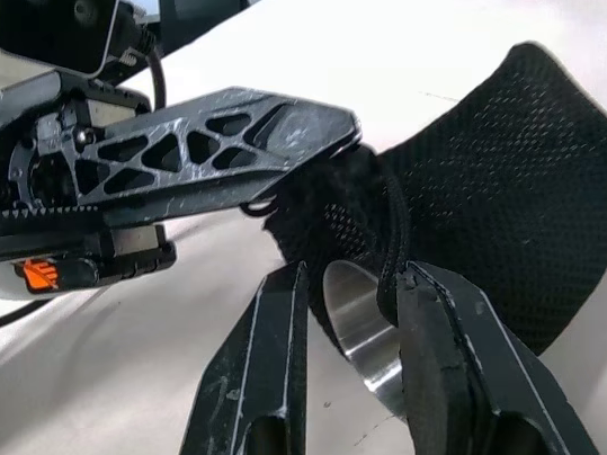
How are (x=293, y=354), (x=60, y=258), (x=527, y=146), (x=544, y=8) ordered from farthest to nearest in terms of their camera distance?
(x=544, y=8) → (x=527, y=146) → (x=60, y=258) → (x=293, y=354)

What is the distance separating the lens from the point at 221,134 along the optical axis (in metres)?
0.113

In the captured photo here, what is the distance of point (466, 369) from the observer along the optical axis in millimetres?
63

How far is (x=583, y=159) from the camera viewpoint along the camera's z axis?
17.6 centimetres

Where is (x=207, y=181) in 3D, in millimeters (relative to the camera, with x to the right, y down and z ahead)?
(-24, -12, 113)

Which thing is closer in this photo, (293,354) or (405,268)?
(293,354)

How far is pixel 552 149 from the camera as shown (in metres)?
0.175

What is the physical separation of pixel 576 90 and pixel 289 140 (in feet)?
0.470

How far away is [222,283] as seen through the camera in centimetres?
24.3

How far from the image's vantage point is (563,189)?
17.1 cm

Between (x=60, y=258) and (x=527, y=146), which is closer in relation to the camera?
(x=60, y=258)

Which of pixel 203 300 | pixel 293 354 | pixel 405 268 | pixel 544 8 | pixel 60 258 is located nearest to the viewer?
pixel 293 354

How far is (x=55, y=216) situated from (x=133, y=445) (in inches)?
4.66

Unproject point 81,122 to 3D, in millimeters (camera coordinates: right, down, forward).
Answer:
(-64, -30, 127)

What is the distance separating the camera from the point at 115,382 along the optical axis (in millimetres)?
218

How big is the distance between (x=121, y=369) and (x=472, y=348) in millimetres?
204

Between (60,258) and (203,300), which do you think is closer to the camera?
(60,258)

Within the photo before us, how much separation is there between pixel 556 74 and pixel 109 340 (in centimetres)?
25.2

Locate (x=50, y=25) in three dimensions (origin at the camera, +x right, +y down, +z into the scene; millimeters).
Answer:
(-81, -64, 140)

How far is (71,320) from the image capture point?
26.4 cm

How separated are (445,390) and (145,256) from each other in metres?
0.108

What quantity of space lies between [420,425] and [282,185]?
0.065 metres

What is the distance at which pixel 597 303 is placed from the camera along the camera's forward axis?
165 millimetres
